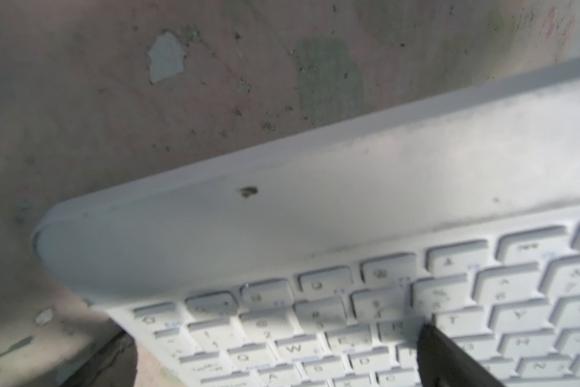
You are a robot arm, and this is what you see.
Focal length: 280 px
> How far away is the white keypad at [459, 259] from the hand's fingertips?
5.9 centimeters
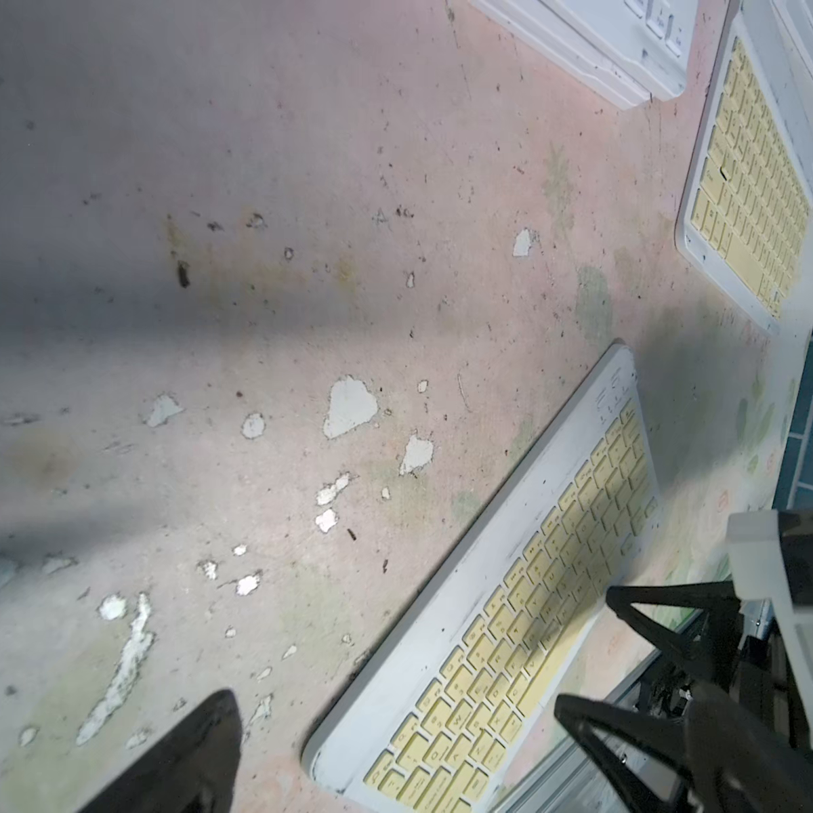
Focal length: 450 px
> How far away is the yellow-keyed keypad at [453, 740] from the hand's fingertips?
17.0 centimeters
